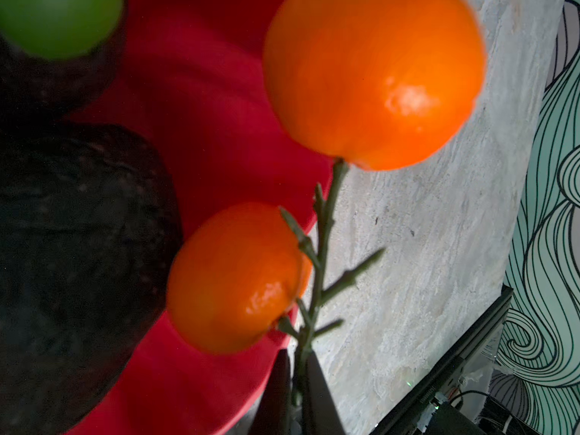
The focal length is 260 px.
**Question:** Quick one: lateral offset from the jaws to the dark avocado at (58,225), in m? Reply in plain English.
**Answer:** Looks like 0.049 meters to the left.

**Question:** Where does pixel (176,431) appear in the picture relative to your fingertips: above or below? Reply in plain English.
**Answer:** In the picture, pixel (176,431) is below the fingertips.

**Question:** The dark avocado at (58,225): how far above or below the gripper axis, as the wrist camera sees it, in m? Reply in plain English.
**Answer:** 0.061 meters up in the wrist view.

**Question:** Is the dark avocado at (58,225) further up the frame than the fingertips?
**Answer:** Yes.

